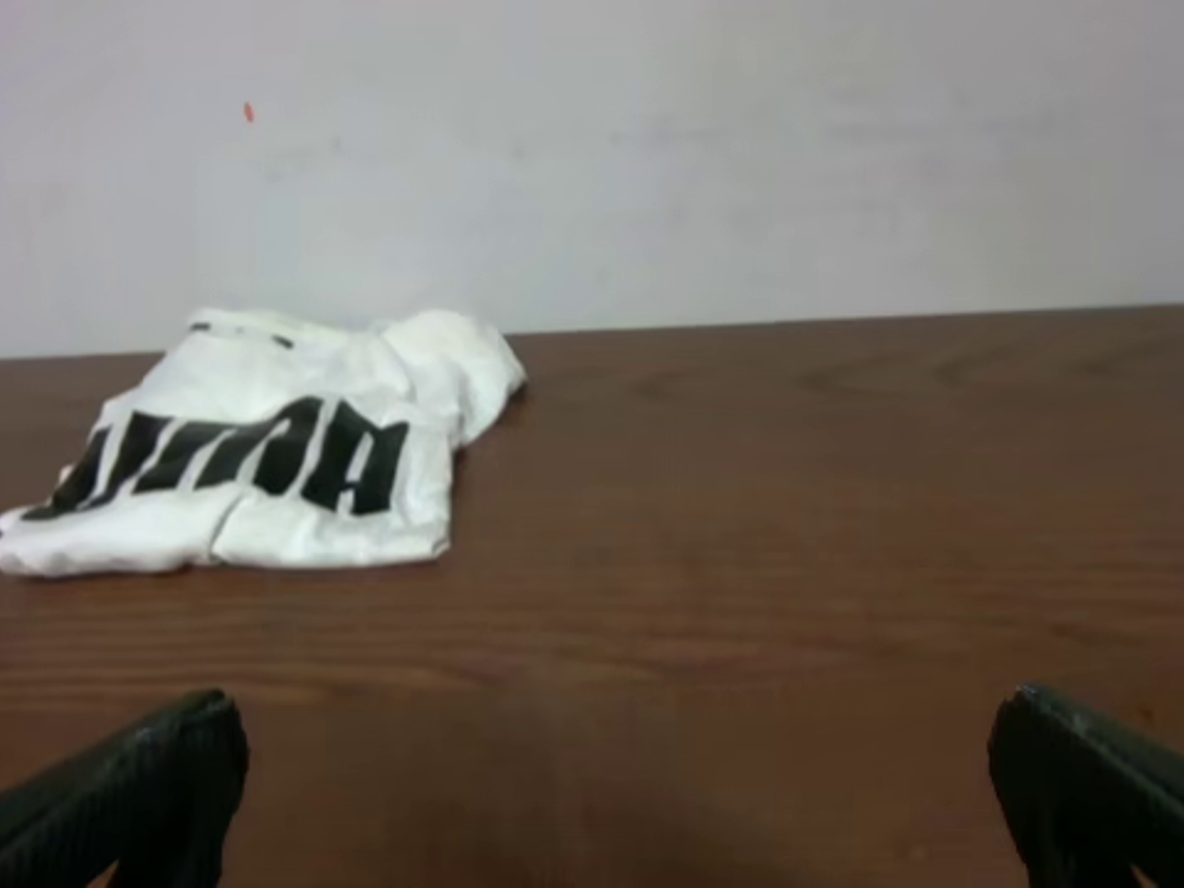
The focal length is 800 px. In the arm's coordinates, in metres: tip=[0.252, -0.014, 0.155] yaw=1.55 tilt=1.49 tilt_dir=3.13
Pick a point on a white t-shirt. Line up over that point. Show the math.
White t-shirt: at (247, 469)
Spot straight below the gripper: below the image
Gap right in the image ≈ -0.188 m
Gap up in the image ≈ 0.269 m
Image right, in the arm's axes = (cos(yaw), sin(yaw)) = (cos(1.55), sin(1.55)) = (0.021, 1.000)
Image up, in the arm's axes = (-sin(yaw), cos(yaw)) = (-1.000, 0.021)
Move = gap right × image right + gap up × image up = -0.188 × (0.021, 1.000) + 0.269 × (-1.000, 0.021) = (-0.273, -0.182) m
New position = tip + move = (0.252, -0.014) + (-0.273, -0.182) = (-0.021, -0.196) m
Distance to move = √((-0.273)² + (-0.182)²) = 0.328 m
Lined up to begin with (within 0.02 m)? 0.328 ≥ 0.02, so no
